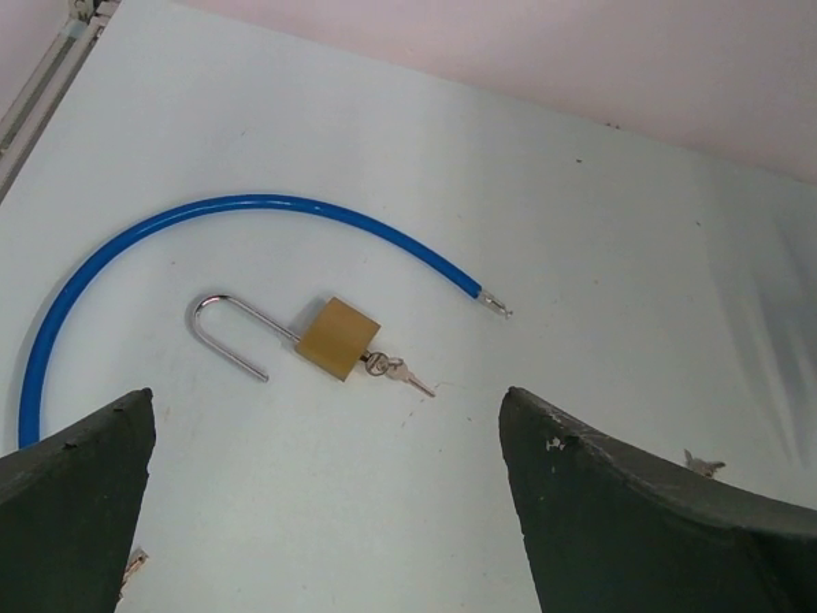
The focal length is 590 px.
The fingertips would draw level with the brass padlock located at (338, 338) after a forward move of 20.2 cm.
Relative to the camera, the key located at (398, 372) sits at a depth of 46.0 cm.
